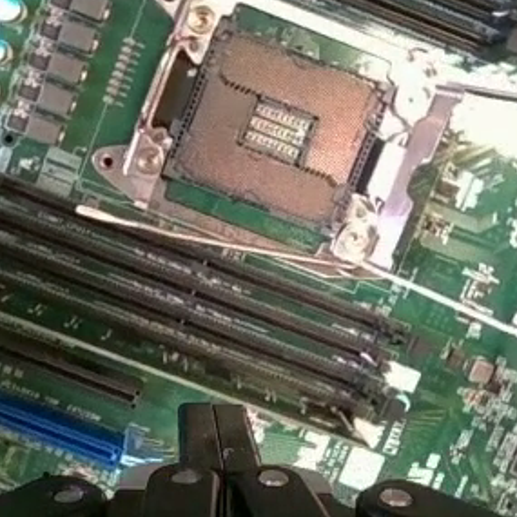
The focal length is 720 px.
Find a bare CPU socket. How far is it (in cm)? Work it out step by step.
Pixel: (265, 126)
Opposite edges: (193, 99), (365, 161)
Apparent span = sqrt((365 - 193)^2 + (161 - 99)^2) = 183 px
Real span ≈ 5.8 cm
Depth = focal length * real span / apparent span = 720 * 5.8 / 183 = 22.8 cm
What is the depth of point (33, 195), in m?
0.225
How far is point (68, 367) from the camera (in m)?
0.225
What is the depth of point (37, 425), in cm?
22.8
